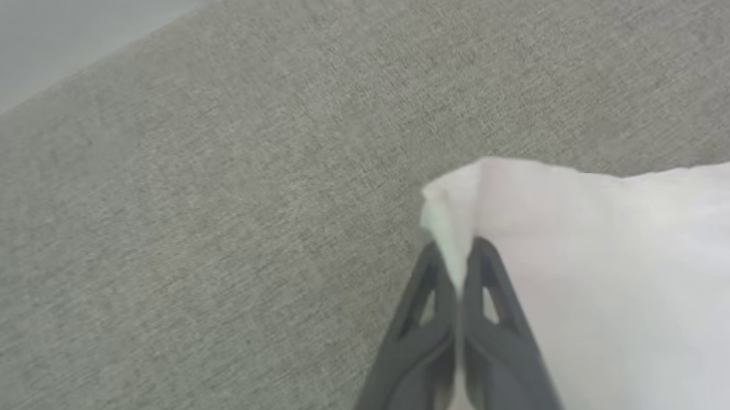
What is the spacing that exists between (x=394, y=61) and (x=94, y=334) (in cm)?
13.4

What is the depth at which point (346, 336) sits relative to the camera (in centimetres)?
16.5

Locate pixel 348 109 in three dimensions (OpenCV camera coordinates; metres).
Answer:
(-0.005, -0.034, 0.194)

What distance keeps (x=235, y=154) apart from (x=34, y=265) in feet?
0.248

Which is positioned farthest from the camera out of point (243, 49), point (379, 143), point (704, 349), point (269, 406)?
point (243, 49)

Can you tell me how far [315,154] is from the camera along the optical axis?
7.50 inches

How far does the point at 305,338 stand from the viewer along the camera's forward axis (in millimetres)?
168

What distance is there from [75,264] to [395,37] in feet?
0.441

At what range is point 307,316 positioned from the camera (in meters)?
0.171

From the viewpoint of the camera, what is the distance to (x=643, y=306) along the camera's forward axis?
0.464ft

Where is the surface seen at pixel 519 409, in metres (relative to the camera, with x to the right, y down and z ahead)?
(0.019, 0.026, 0.065)

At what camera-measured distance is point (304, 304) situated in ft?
0.564

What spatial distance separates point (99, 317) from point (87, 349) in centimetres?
1.0

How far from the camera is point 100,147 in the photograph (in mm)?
215

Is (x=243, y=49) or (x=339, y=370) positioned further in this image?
(x=243, y=49)

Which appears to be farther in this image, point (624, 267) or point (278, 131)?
point (278, 131)

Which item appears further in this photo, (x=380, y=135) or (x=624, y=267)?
(x=380, y=135)

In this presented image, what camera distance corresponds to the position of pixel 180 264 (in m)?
0.187

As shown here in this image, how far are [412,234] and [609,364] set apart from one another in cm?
7.1

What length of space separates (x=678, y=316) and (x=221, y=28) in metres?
0.196

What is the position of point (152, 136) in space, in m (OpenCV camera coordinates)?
(-0.074, -0.025, 0.211)

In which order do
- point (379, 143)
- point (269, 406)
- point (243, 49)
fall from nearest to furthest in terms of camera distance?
point (269, 406), point (379, 143), point (243, 49)

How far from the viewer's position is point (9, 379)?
188mm
